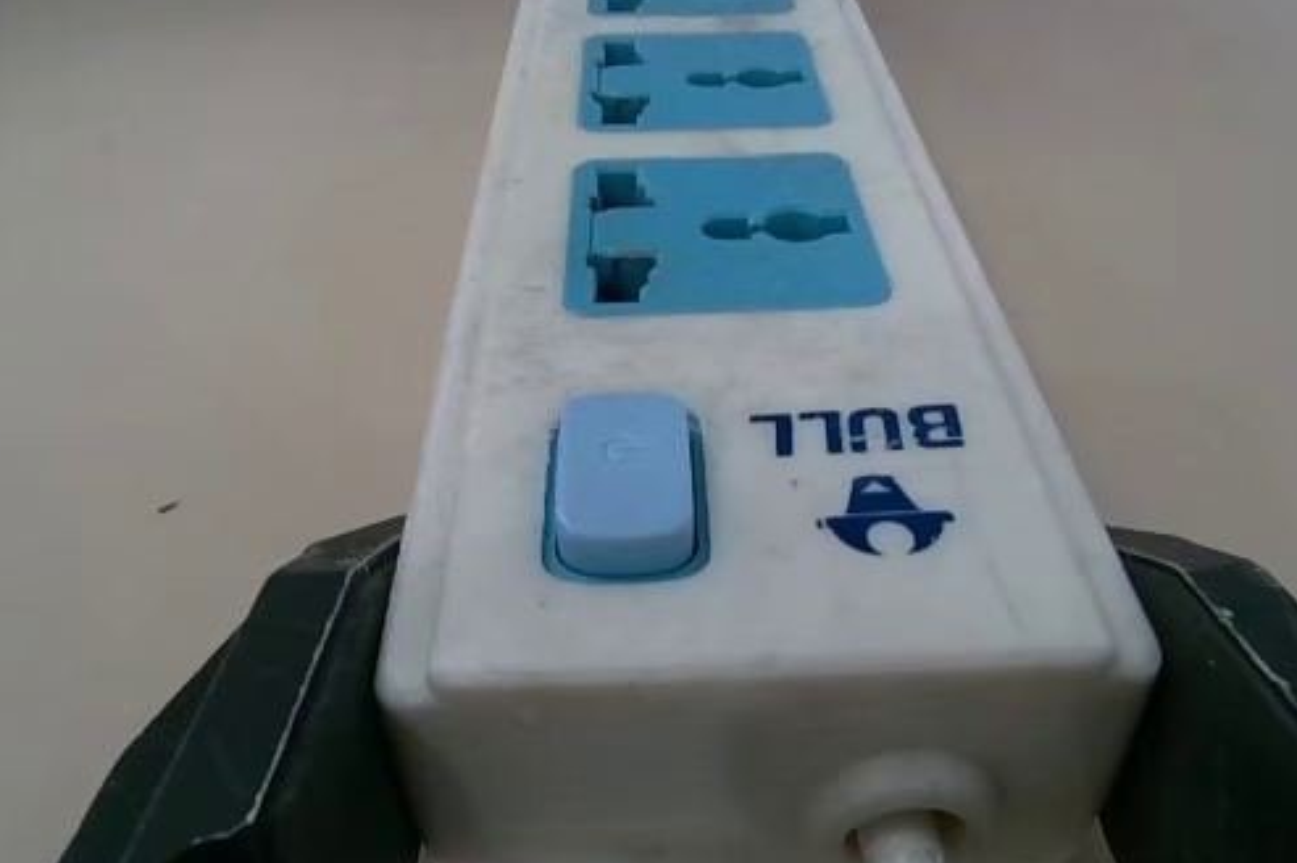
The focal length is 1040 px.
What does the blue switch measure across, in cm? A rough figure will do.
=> 1
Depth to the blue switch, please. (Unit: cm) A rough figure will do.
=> 8
